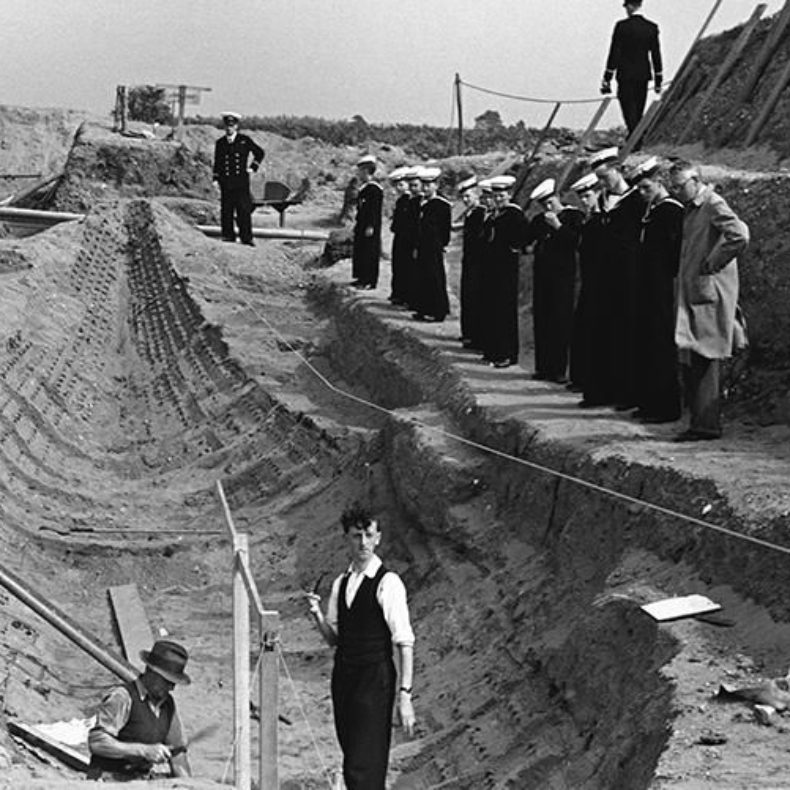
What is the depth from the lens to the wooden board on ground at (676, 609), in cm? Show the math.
Edge pixels: (647, 614), (714, 601)
Actual span across the line of sight ≈ 32.5 cm
Span in pixels = √((714 - 647)² + (614 - 601)²) = 68 px
Focal length ≈ 1600 px
Depth = focal length × actual span / span in pixels = 1600 × 32.5 / 68 = 764.7 cm
